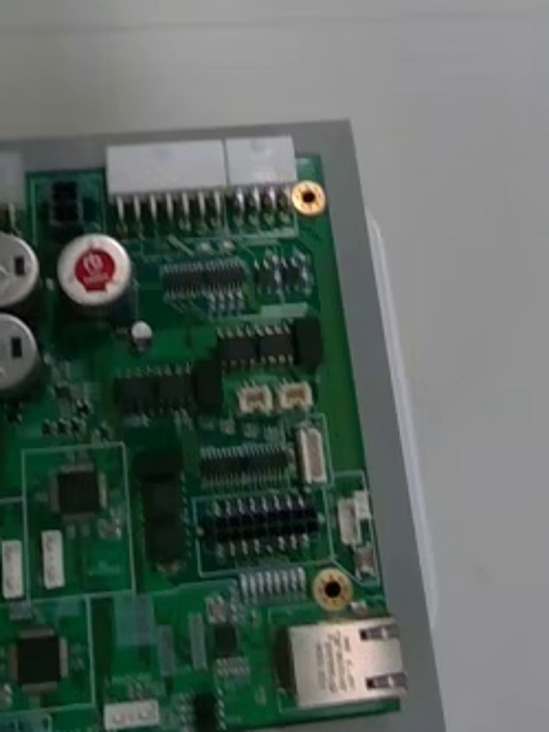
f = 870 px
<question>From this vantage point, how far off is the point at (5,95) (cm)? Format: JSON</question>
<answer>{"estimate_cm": 38.0}</answer>
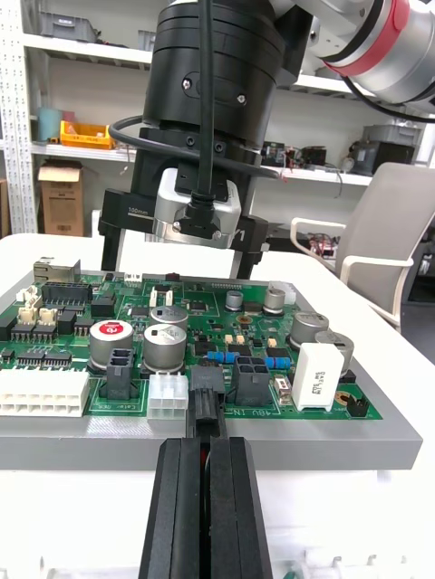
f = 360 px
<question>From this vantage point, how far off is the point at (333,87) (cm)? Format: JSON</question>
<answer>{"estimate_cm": 228.6}</answer>
